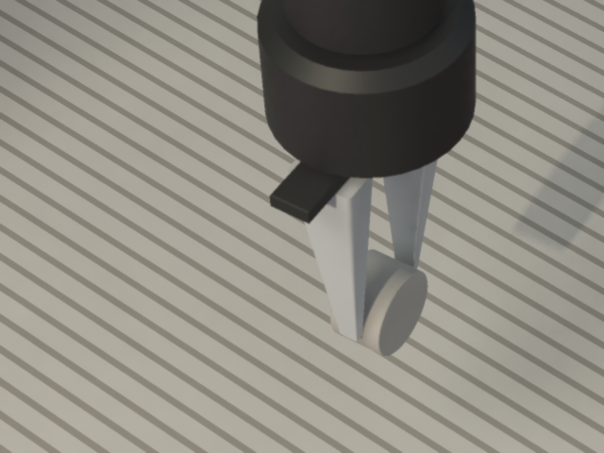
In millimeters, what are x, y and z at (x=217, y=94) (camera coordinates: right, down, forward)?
(-39, -61, 1033)

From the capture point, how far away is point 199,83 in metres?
1.037

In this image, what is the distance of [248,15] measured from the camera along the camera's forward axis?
1067mm

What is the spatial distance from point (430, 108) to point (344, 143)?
3.0cm

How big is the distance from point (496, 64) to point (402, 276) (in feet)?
0.859

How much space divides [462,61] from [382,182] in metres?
0.292

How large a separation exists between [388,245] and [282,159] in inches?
2.68

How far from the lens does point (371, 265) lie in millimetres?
815

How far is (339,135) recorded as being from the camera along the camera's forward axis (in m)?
0.712

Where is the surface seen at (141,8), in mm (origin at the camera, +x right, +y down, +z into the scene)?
(-77, -104, 1069)

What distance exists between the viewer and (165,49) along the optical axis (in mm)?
1051

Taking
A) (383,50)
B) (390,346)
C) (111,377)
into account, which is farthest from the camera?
(111,377)

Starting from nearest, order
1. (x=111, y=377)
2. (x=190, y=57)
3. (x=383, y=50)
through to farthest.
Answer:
(x=383, y=50), (x=111, y=377), (x=190, y=57)

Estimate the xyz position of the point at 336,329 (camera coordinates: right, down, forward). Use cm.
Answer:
(1.3, 3.8, 82.2)

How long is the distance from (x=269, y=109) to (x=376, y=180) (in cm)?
27.0

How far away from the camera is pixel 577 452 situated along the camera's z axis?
905mm

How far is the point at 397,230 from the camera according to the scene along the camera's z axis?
2.685 ft

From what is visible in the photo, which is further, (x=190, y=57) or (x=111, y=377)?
(x=190, y=57)

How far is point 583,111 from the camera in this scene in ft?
3.378

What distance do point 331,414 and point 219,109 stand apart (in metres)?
0.179

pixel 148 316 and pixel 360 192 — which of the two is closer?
pixel 360 192

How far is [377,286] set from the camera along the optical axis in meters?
0.809

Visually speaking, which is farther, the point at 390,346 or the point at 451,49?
the point at 390,346
